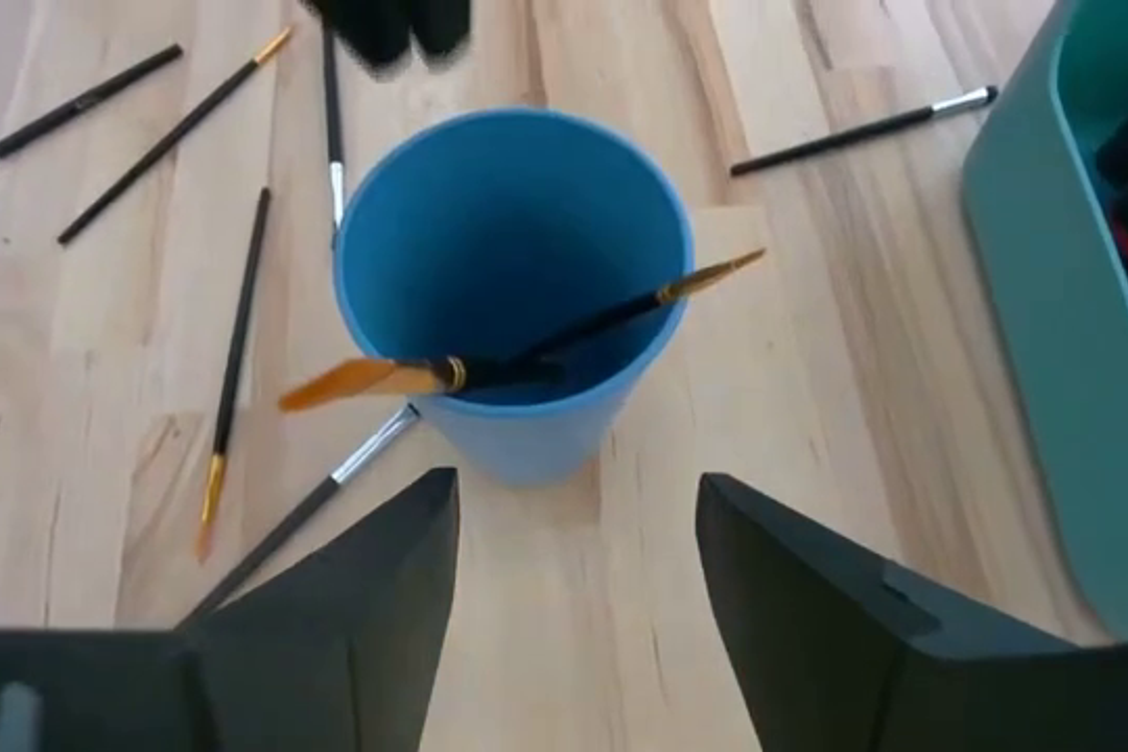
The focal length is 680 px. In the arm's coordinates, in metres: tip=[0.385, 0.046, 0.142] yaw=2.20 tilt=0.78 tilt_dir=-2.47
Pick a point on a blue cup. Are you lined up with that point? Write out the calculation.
Blue cup: pixel (517, 226)
Spot straight below the gripper: (570, 601)
Gap right in the image ≈ -0.016 m
Gap up in the image ≈ 0.099 m
Image right, in the arm's axes = (cos(yaw), sin(yaw)) = (cos(2.20), sin(2.20)) = (-0.589, 0.808)
Image up, in the arm's axes = (-sin(yaw), cos(yaw)) = (-0.808, -0.589)
Move = gap right × image right + gap up × image up = -0.016 × (-0.589, 0.808) + 0.099 × (-0.808, -0.589) = (-0.071, -0.071) m
Target = tip + move = (0.385, 0.046) + (-0.071, -0.071) = (0.314, -0.025) m
Distance to move = √((-0.071)² + (-0.071)²) = 0.100 m
Lined up (within 0.02 m)? 0.100 ≥ 0.02, so no
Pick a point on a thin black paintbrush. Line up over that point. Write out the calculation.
Thin black paintbrush: pixel (251, 65)
Spot straight below the gripper: (570, 601)
Gap right in the image ≈ -0.159 m
Gap up in the image ≈ 0.262 m
Image right, in the arm's axes = (cos(yaw), sin(yaw)) = (cos(2.20), sin(2.20)) = (-0.589, 0.808)
Image up, in the arm's axes = (-sin(yaw), cos(yaw)) = (-0.808, -0.589)
Move = gap right × image right + gap up × image up = -0.159 × (-0.589, 0.808) + 0.262 × (-0.808, -0.589) = (-0.118, -0.283) m
Target = tip + move = (0.385, 0.046) + (-0.118, -0.283) = (0.267, -0.237) m
Distance to move = √((-0.118)² + (-0.283)²) = 0.307 m
Already lined up (within 0.02 m)? 0.307 ≥ 0.02, so no
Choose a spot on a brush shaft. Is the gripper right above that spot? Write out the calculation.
Brush shaft: pixel (145, 65)
Spot straight below the gripper: (570, 601)
Gap right in the image ≈ -0.215 m
Gap up in the image ≈ 0.263 m
Image right, in the arm's axes = (cos(yaw), sin(yaw)) = (cos(2.20), sin(2.20)) = (-0.589, 0.808)
Image up, in the arm's axes = (-sin(yaw), cos(yaw)) = (-0.808, -0.589)
Move = gap right × image right + gap up × image up = -0.215 × (-0.589, 0.808) + 0.263 × (-0.808, -0.589) = (-0.086, -0.329) m
Target = tip + move = (0.385, 0.046) + (-0.086, -0.329) = (0.299, -0.283) m
Distance to move = √((-0.086)² + (-0.329)²) = 0.340 m
Lined up (within 0.02 m)? 0.340 ≥ 0.02, so no
